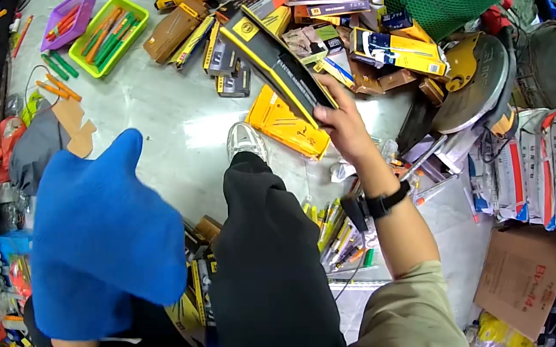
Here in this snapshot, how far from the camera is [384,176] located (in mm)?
386

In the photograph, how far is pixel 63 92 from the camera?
704 millimetres

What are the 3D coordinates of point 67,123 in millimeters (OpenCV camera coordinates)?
(-725, -169, 702)

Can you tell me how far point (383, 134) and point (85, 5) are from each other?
1.166 m

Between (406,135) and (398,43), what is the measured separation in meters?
0.302

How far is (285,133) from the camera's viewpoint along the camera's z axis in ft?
2.467

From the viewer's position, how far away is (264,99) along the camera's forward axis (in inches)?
28.90

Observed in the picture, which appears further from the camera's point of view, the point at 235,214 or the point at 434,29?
the point at 434,29

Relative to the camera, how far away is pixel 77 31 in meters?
0.624

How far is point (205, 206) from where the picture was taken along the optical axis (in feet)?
2.518

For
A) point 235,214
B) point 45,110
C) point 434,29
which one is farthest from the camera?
point 45,110

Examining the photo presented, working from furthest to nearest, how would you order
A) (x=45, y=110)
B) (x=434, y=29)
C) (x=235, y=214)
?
1. (x=45, y=110)
2. (x=434, y=29)
3. (x=235, y=214)

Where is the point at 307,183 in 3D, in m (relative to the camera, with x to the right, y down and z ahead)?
(0.090, 0.031, 0.820)

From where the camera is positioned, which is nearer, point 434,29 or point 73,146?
point 434,29

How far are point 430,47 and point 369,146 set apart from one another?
1.825ft

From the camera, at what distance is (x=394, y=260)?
39.0cm

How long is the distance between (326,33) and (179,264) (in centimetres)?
72.3

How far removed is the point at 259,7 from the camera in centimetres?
67.2

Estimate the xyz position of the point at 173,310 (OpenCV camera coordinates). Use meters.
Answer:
(-0.274, 0.383, 0.623)

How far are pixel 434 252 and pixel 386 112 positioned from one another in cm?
63.0

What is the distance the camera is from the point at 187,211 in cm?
74.7

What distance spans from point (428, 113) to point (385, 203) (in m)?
0.555
